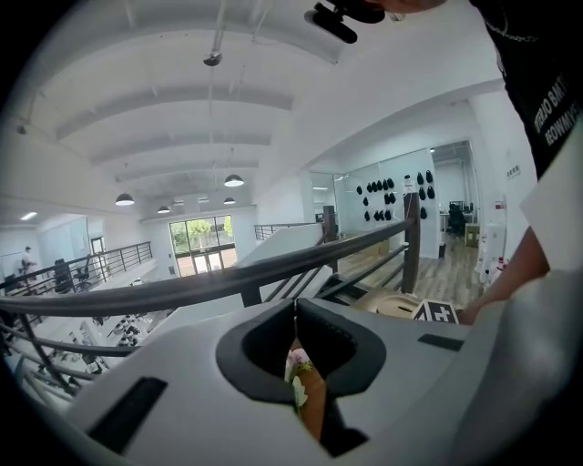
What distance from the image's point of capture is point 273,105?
2241mm

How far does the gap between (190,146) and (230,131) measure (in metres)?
1.183

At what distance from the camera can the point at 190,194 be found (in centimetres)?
475.4

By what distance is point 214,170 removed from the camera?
411.0 centimetres

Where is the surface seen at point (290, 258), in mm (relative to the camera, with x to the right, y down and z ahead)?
(-8, 88, 462)

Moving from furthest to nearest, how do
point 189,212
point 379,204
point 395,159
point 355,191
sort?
point 189,212 → point 355,191 → point 379,204 → point 395,159

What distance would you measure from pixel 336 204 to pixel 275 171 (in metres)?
1.982

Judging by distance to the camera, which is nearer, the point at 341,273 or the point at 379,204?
the point at 341,273

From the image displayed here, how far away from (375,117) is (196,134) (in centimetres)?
384.5

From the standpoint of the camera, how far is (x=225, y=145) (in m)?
3.306

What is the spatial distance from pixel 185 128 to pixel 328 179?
162.81 inches

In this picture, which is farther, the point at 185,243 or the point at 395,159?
the point at 185,243

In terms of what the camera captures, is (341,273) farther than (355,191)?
No

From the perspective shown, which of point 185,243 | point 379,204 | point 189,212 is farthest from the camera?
point 185,243

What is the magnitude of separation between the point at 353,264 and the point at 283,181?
112.27 inches

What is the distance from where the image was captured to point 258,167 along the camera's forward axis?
4.896 m

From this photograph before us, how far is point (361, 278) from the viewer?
2.157ft

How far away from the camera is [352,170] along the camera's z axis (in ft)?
11.408

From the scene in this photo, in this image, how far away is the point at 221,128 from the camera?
2726mm

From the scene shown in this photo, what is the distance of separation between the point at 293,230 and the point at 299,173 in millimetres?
1734

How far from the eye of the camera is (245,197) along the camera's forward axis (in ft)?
20.410

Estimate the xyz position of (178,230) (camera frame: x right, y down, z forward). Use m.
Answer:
(-5.415, -0.080, 5.416)

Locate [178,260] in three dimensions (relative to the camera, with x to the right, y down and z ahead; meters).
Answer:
(-5.629, 1.402, 5.558)
